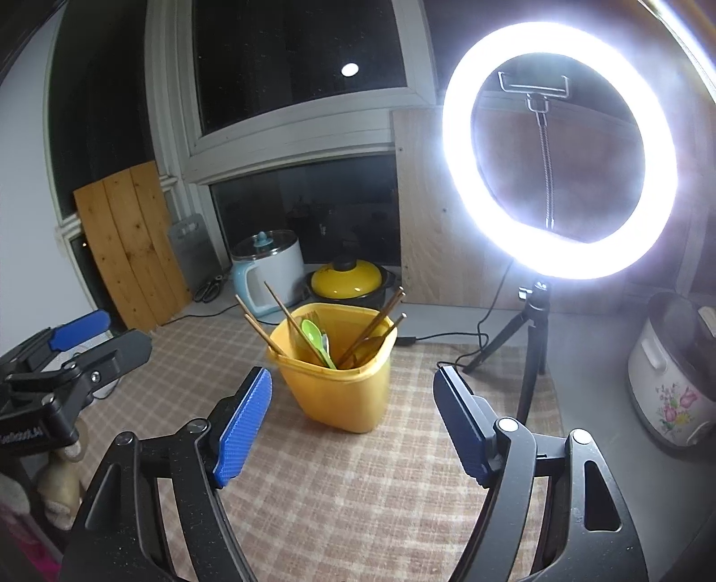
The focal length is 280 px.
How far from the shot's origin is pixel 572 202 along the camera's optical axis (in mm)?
380

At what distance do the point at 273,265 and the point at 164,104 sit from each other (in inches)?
25.24

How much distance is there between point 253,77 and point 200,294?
25.11 inches

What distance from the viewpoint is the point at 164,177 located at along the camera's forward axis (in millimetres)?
623

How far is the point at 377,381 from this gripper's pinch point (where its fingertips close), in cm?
17.8

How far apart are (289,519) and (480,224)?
1.362 feet

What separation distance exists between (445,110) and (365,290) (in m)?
0.349

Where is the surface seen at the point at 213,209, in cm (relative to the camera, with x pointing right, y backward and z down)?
(-44.5, -76.8, -28.1)

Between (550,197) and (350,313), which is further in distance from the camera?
(350,313)

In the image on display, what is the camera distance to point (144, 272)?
0.576m

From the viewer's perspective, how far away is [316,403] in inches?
12.79

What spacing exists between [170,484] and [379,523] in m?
0.300

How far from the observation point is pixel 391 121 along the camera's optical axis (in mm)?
461

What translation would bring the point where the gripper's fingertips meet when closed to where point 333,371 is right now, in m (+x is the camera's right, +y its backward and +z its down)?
(-0.021, -0.139, 0.037)

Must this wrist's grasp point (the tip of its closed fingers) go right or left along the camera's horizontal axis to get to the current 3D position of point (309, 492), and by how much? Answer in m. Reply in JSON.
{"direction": "left", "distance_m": 0.055}

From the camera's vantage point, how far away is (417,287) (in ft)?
1.898

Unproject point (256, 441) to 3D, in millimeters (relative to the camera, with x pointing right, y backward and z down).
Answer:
(-141, -345, 208)

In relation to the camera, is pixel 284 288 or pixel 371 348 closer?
pixel 371 348

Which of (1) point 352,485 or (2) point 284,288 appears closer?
(1) point 352,485

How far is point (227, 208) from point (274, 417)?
2.187 ft

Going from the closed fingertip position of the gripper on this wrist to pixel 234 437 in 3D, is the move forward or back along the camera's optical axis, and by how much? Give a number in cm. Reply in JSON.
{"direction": "back", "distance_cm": 5.4}

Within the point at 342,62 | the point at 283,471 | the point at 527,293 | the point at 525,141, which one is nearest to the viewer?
the point at 527,293

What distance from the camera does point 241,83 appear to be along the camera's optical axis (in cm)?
50.5

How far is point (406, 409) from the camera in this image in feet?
1.213

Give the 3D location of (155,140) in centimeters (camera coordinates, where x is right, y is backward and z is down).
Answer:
(-59.3, -56.7, -47.2)

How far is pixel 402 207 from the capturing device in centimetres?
51.6

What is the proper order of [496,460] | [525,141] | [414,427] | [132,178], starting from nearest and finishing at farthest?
[496,460] → [414,427] → [525,141] → [132,178]
